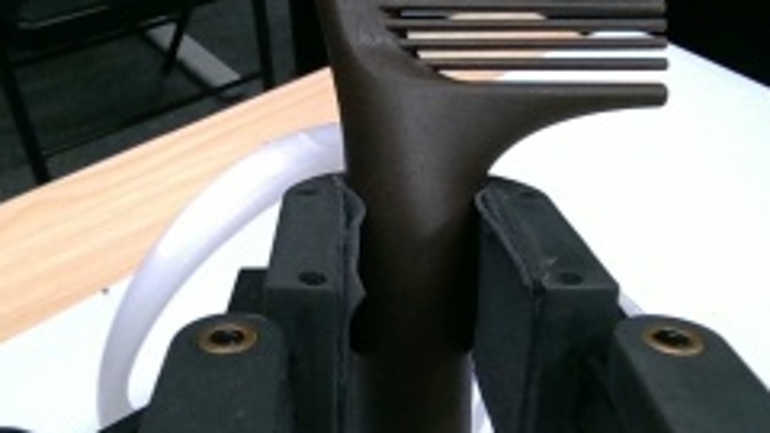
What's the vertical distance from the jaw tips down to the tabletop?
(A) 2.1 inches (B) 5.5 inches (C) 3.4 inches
B

